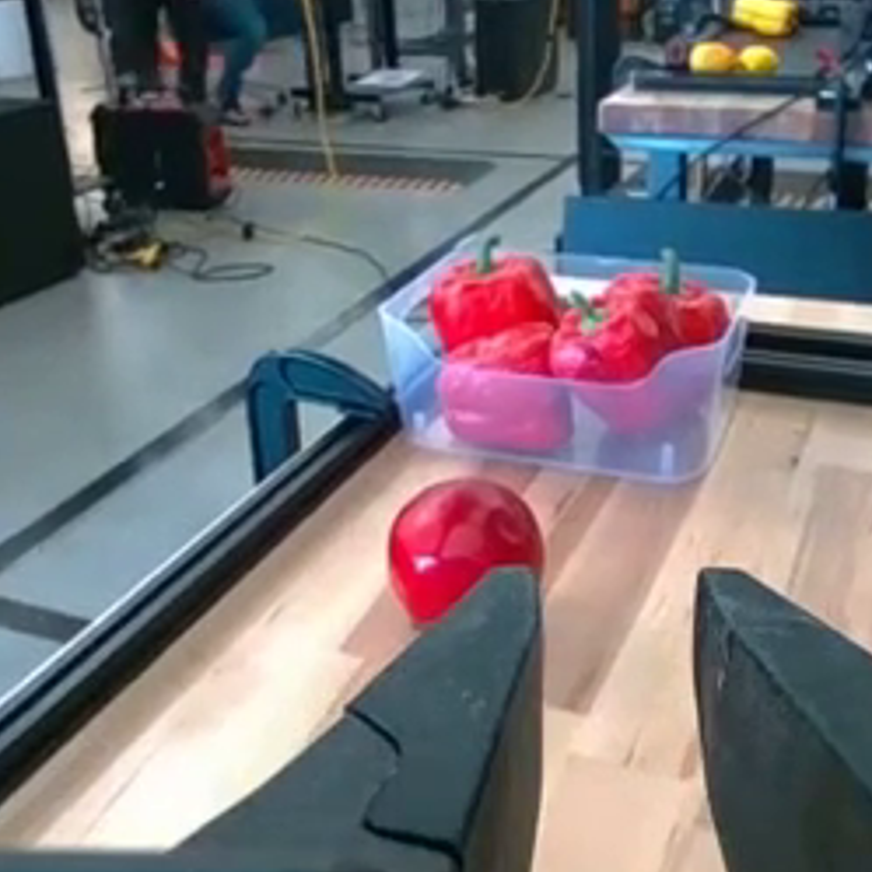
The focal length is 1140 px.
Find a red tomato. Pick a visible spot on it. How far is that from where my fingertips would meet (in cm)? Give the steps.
Where the fingertips would meet: at (630, 628), depth ~ 11.0 cm
Red tomato: at (467, 530), depth ~ 47.6 cm
Forward = object depth - fingertip depth = 47.6 - 11.0 = 36.6 cm
Right of the fingertips ~ -3.4 cm
Down from the fingertips ~ 2.3 cm
Distance = sqrt(forward**2 + right**2 + down**2) = sqrt(36.6**2 + (-3.4)**2 + 2.3**2) = 36.8 cm
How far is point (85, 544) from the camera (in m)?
2.198
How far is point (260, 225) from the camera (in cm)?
417.8
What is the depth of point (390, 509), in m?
0.595
